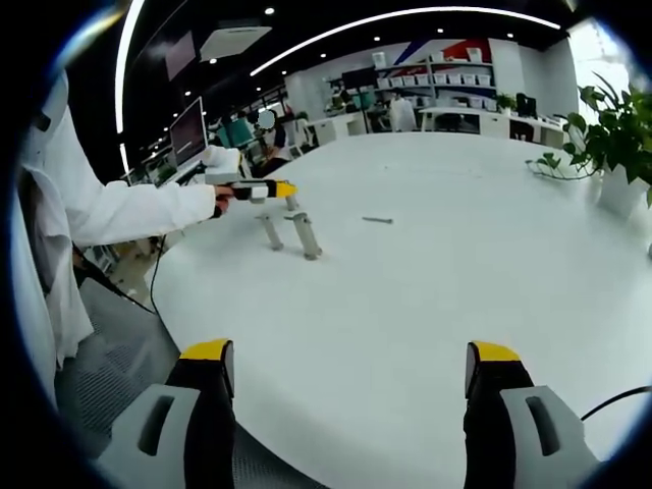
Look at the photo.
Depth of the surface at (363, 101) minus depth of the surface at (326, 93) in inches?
Roughly -58 inches
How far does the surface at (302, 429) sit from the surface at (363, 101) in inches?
Roughly 171 inches
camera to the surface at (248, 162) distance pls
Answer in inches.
Roughly 87 inches
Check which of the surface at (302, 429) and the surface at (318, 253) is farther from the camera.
The surface at (318, 253)
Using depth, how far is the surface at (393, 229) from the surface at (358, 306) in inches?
Roughly 6 inches
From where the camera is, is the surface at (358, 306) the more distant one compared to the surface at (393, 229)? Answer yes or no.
No
